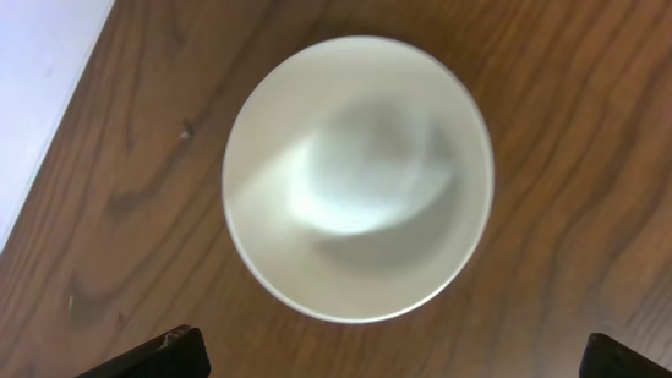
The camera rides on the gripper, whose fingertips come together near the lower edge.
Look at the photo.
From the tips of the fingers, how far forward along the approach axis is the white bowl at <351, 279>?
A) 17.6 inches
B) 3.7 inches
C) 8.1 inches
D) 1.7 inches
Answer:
B
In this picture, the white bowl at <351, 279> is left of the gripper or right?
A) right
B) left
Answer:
B
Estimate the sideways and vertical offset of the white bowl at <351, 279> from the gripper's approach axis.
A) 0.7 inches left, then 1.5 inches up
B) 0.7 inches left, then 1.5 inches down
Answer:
B
